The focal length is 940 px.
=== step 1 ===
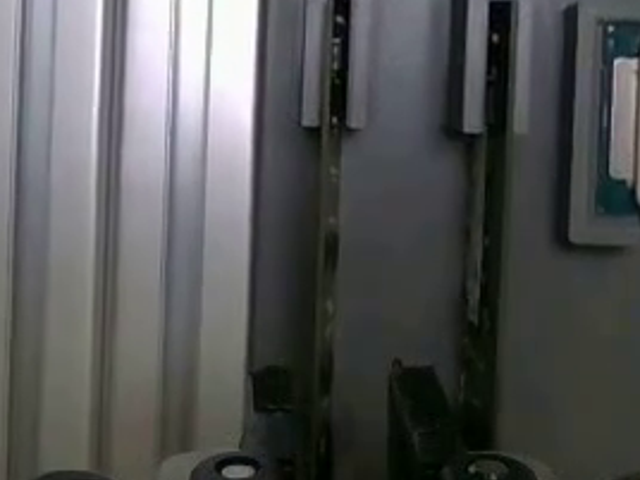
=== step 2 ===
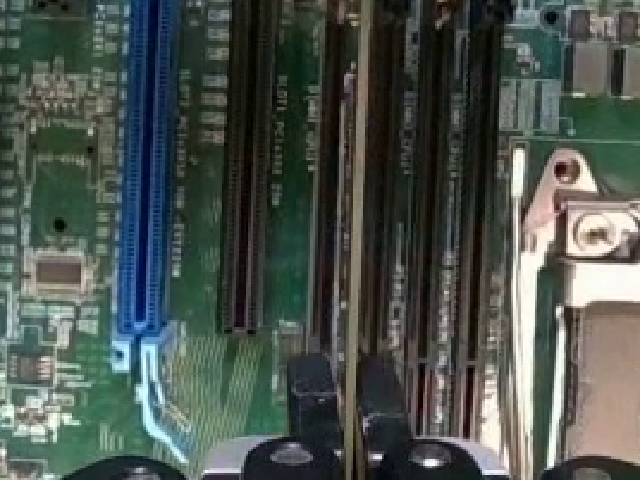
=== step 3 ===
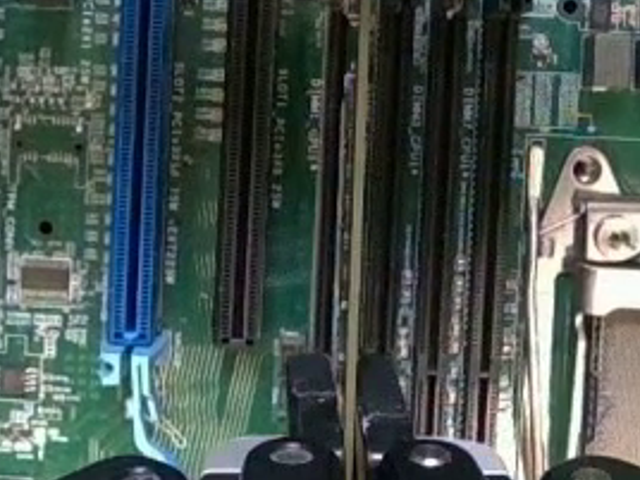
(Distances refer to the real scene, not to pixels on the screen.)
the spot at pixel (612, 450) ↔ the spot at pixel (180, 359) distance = 9 cm.
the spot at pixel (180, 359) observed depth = 19 cm.
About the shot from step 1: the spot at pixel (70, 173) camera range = 24 cm.
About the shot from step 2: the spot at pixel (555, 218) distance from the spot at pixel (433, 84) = 4 cm.
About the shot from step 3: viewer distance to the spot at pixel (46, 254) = 19 cm.
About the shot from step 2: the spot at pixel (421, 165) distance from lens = 20 cm.
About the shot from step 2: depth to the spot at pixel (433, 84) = 19 cm.
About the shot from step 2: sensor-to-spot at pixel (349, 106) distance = 20 cm.
